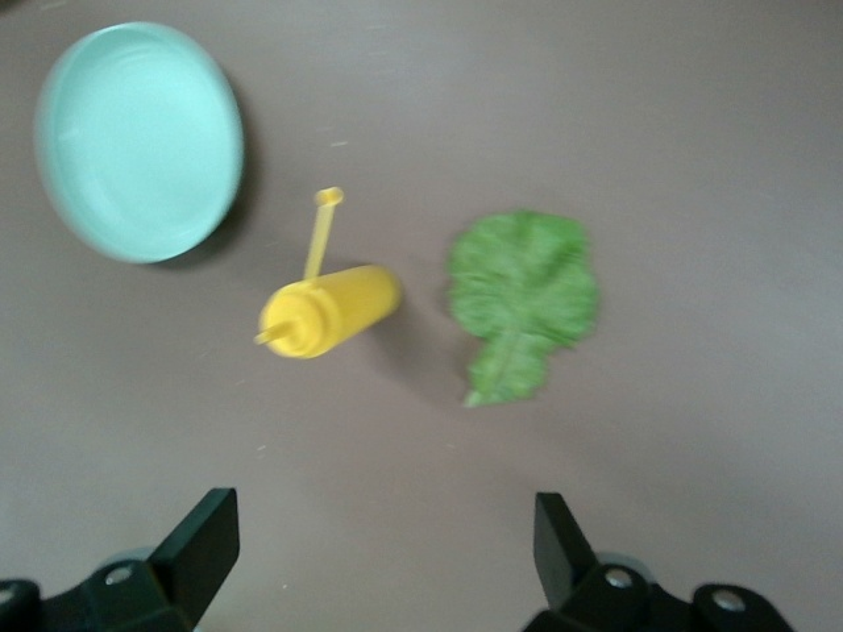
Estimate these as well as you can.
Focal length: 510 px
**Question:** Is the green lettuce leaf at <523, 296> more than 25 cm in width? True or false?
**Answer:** False.

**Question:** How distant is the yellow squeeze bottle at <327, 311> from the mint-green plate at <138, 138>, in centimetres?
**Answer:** Approx. 30.5 cm.

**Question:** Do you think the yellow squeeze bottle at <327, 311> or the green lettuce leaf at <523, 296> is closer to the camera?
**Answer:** The yellow squeeze bottle.

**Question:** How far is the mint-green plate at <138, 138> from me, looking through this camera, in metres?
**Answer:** Approx. 0.467 m.

